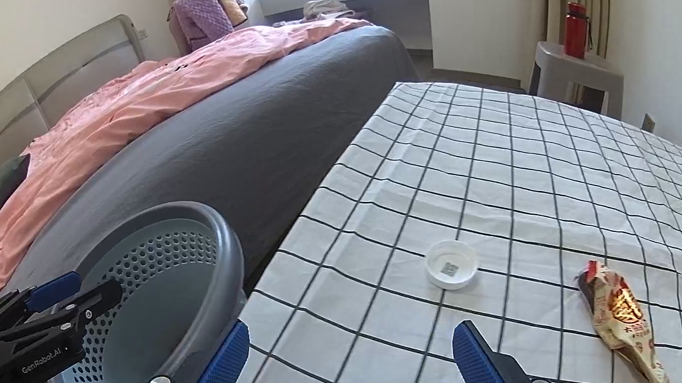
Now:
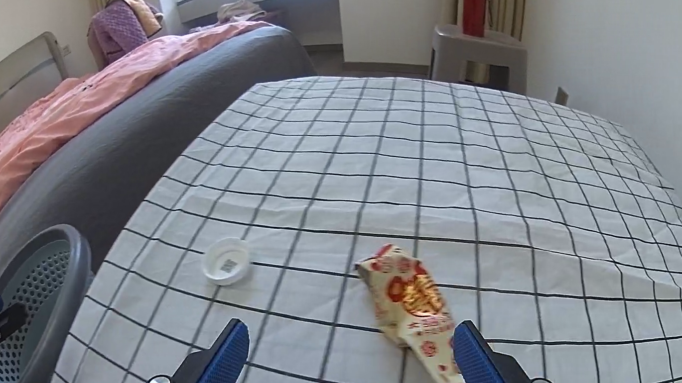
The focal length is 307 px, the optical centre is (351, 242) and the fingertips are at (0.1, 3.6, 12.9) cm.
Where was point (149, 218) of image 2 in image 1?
[333, 207]
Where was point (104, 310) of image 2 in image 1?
[290, 310]
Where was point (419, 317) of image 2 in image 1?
[628, 323]
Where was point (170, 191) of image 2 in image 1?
[350, 181]
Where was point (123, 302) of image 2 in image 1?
[319, 301]
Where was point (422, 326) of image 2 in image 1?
[633, 330]
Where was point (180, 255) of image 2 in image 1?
[387, 253]
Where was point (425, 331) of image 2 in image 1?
[636, 334]
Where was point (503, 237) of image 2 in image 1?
[659, 262]
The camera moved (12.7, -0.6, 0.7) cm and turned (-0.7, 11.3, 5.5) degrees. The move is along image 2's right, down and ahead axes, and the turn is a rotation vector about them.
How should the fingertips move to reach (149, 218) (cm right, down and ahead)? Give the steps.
Same point in image 1: (333, 207)
Lens distortion: too large to triangulate
Depth ≈ 25.3 cm
Right of the camera ≈ -19.9 cm
Down from the camera ≈ -2.4 cm
Offset = (right, down, depth) - fingertips = (-19.9, -2.4, 25.3) - (0.1, 3.6, 12.9) = (-20.0, -6.0, 12.4) cm
Would the fingertips close on that exact spot? no
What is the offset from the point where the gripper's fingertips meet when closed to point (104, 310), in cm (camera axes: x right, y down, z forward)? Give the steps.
Same point in image 1: (290, 310)
Lens distortion: too large to triangulate
Depth ≈ 18.7 cm
Right of the camera ≈ -20.4 cm
Down from the camera ≈ 5.6 cm
Offset = (right, down, depth) - fingertips = (-20.4, 5.6, 18.7) - (0.1, 3.6, 12.9) = (-20.5, 2.0, 5.8) cm
Would the fingertips close on that exact spot? no
